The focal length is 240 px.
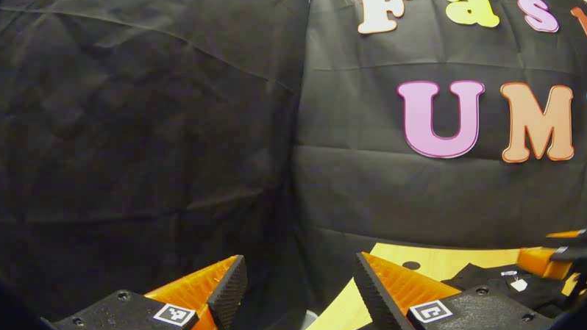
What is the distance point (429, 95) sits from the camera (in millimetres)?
666

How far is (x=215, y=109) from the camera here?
0.49 meters

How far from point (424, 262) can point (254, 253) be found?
512 millimetres

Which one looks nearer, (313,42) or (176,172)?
(176,172)

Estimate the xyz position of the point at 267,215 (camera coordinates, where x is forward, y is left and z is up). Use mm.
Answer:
(751, 86, -192)

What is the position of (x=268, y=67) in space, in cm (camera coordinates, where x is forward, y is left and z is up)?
(67.1, 7.9, 34.5)

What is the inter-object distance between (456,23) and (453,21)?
14 millimetres

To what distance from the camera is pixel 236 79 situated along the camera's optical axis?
21.23 inches

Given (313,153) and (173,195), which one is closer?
(173,195)

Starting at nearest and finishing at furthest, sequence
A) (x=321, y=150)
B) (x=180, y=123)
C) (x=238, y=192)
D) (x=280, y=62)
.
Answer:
(x=180, y=123)
(x=238, y=192)
(x=280, y=62)
(x=321, y=150)

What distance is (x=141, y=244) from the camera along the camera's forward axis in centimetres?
33.4

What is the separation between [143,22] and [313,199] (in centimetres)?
85.4

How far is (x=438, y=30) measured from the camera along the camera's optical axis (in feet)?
2.00

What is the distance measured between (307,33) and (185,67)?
0.80m

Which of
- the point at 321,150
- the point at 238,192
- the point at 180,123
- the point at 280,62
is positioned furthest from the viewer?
the point at 321,150

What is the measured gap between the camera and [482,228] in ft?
1.89

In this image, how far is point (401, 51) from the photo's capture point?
713mm

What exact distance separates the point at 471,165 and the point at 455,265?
0.36 meters

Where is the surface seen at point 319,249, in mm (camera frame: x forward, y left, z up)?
(921, -108, -408)

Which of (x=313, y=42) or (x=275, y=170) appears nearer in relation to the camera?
(x=275, y=170)

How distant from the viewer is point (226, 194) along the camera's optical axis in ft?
1.83

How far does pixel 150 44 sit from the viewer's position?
0.977 feet

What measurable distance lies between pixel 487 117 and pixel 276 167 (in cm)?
74.1
